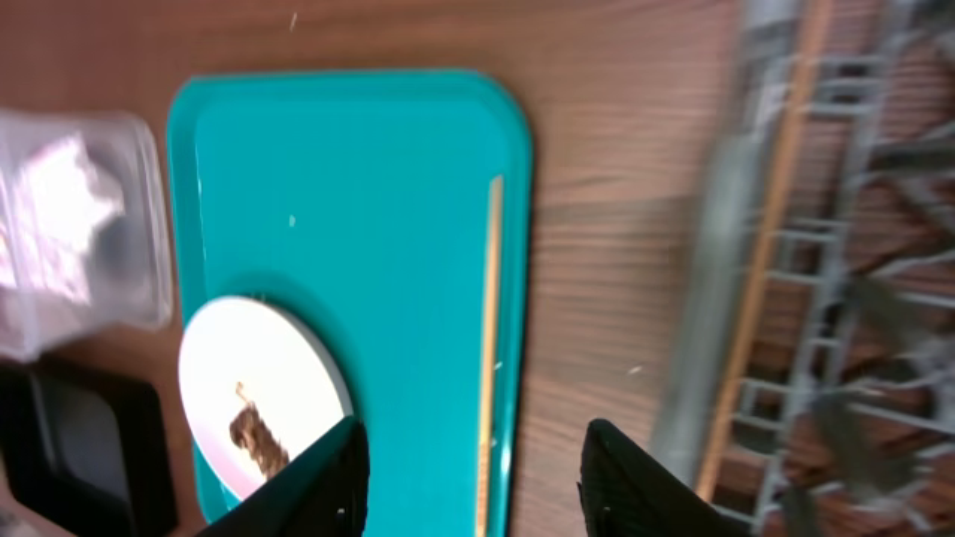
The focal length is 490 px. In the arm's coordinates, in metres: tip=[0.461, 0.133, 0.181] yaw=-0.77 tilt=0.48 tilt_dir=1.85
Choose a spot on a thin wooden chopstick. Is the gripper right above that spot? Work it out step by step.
Thin wooden chopstick: pixel (493, 260)
Spot straight below the gripper: (617, 271)
Offset right in the image: about -0.071 m
Offset up in the image: about 0.002 m
Image right, in the arm's axes = (cos(yaw), sin(yaw)) = (cos(-0.77), sin(-0.77)) = (0.718, -0.696)
Image up, in the arm's axes = (-sin(yaw), cos(yaw)) = (0.696, 0.718)
Move = offset right * image right + offset up * image up = -0.071 * (0.718, -0.696) + 0.002 * (0.696, 0.718) = (-0.050, 0.051) m
Goal = tip + move = (0.461, 0.133) + (-0.050, 0.051) = (0.411, 0.184) m
Distance to move = sqrt((-0.050)^2 + 0.051^2) = 0.071 m
Lined up (within 0.02 m)? 0.071 >= 0.02, so no
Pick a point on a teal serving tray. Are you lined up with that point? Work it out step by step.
Teal serving tray: pixel (336, 166)
Spot straight below the gripper: (617, 271)
Offset right in the image: about -0.187 m
Offset up in the image: about 0.057 m
Image right, in the arm's axes = (cos(yaw), sin(yaw)) = (cos(-0.77), sin(-0.77)) = (0.718, -0.696)
Image up, in the arm's axes = (-sin(yaw), cos(yaw)) = (0.696, 0.718)
Move = offset right * image right + offset up * image up = -0.187 * (0.718, -0.696) + 0.057 * (0.696, 0.718) = (-0.095, 0.171) m
Goal = tip + move = (0.461, 0.133) + (-0.095, 0.171) = (0.366, 0.304) m
Distance to move = sqrt((-0.095)^2 + 0.171^2) = 0.196 m
Lined up (within 0.02 m)? 0.196 >= 0.02, so no
